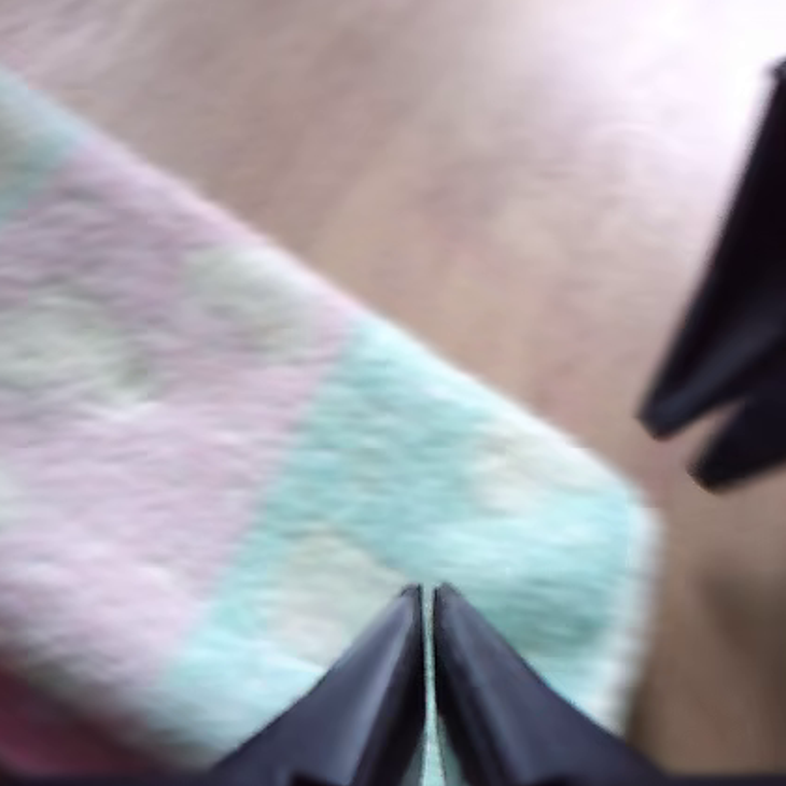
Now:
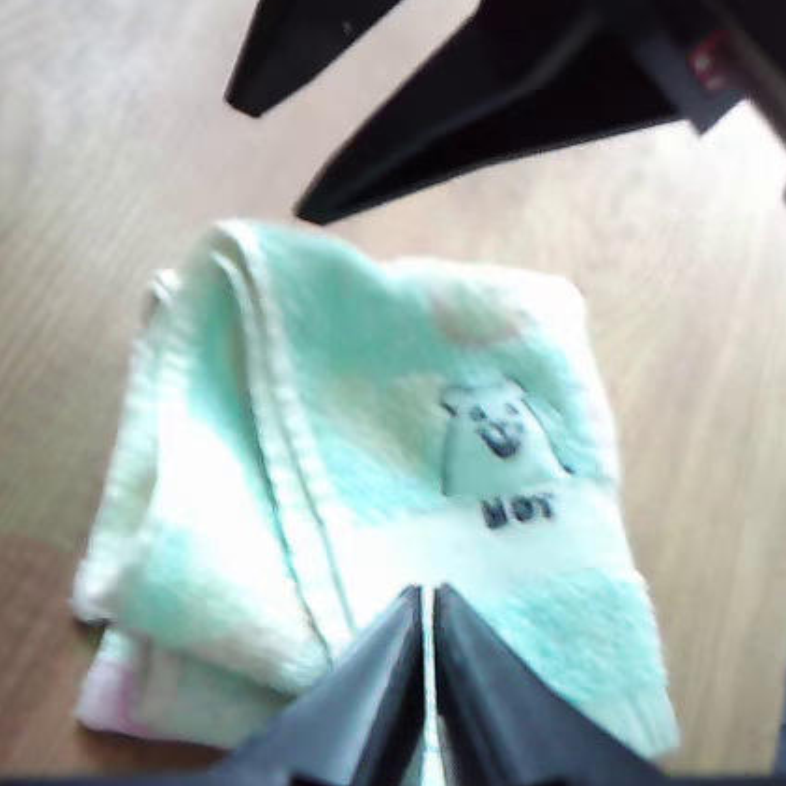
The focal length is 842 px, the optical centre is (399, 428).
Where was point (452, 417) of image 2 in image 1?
moved
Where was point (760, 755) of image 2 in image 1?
out of view
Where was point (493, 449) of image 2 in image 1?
moved
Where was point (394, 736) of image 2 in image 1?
on the gripper
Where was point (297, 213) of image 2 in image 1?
moved
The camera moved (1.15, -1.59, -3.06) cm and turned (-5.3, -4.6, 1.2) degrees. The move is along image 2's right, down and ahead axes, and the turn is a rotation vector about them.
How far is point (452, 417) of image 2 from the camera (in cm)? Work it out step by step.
Match in image 1: it moved, so can't triangulate
Estimated depth ≈ 20.4 cm
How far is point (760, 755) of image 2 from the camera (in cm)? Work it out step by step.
Match in image 1: out of view, so can't triangulate
Estimated depth ≈ 23.2 cm
